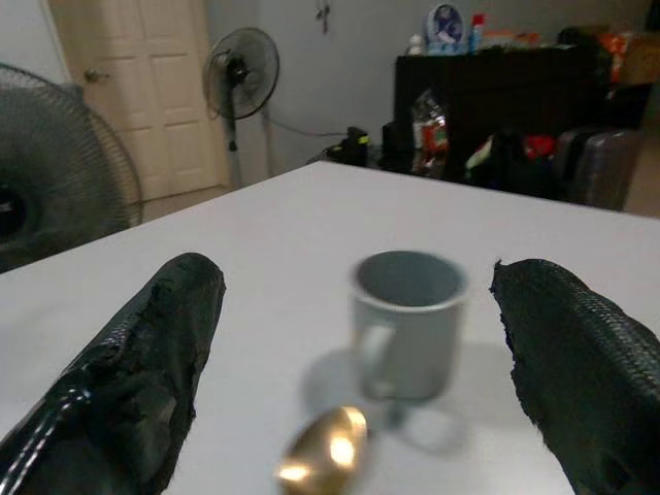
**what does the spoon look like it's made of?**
Shiny, gold-toned metal

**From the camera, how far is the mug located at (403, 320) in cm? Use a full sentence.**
In camera coordinates, the mug located at (403, 320) has a depth of 26 cm.

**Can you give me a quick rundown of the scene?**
A mug and a shiny gold-colored spoon sit on a white table, between two dark gripper fingers in the foreground. Behind the table are two fans, a closed door, and a dark piece of furniture with assorted items on top. A suitcase and some bags are on the floor next to the furniture.

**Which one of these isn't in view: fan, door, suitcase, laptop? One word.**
Laptop

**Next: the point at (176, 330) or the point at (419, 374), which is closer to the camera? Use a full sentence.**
Checking the point at (176, 330) against the point at (419, 374), the one with less depth is the point at (176, 330).

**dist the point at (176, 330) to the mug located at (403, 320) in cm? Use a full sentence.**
The straight-line distance between the point at (176, 330) and the mug located at (403, 320) is 21 cm.

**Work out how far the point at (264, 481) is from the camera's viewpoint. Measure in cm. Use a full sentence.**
From the viewpoint of this photo, the point at (264, 481) is 24 cm away.

